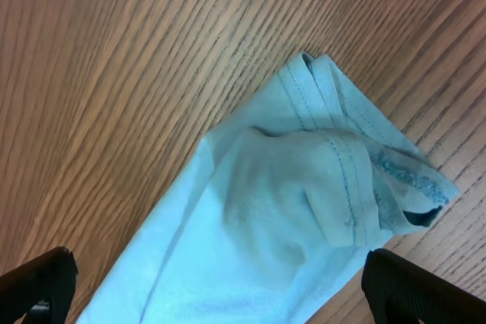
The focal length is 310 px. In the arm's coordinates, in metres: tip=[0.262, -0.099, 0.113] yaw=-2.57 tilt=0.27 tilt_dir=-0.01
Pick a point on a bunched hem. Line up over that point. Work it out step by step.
Bunched hem: at (335, 180)
Going straight down, the gripper lands at: (253, 175)
Error right in the picture: about 0.043 m
Error up in the picture: about 0.002 m
Picture right, in the arm's axes = (cos(yaw), sin(yaw)) = (cos(-2.57), sin(-2.57)) = (-0.841, -0.541)
Picture up, in the arm's axes = (-sin(yaw), cos(yaw)) = (0.541, -0.841)
Move = error right * picture right + error up * picture up = 0.043 * (-0.841, -0.541) + 0.002 * (0.541, -0.841) = (-0.035, -0.025) m
Target = tip + move = (0.262, -0.099) + (-0.035, -0.025) = (0.227, -0.124) m
Distance to move = sqrt((-0.035)^2 + (-0.025)^2) = 0.043 m
Already lined up (within 0.02 m)? 0.043 >= 0.02, so no
